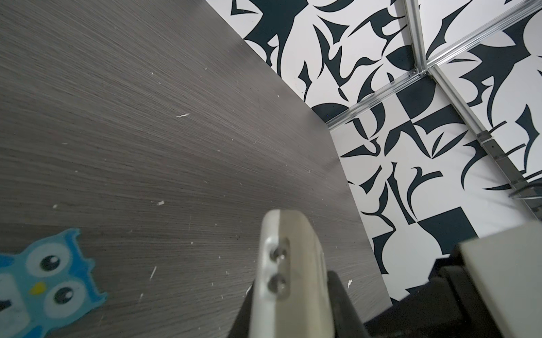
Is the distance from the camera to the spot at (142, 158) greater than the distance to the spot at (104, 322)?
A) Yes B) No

A)

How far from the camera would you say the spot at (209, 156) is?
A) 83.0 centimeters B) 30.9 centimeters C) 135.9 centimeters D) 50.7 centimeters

B)

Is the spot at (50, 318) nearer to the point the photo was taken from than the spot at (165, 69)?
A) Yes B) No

A)

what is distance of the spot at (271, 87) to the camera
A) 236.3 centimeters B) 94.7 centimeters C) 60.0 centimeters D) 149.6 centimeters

C)

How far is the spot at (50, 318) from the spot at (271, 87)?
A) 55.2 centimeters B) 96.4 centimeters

A)

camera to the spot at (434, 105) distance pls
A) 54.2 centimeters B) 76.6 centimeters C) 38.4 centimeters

B)

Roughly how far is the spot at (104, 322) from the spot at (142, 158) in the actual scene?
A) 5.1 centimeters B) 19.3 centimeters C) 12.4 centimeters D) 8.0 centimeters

C)

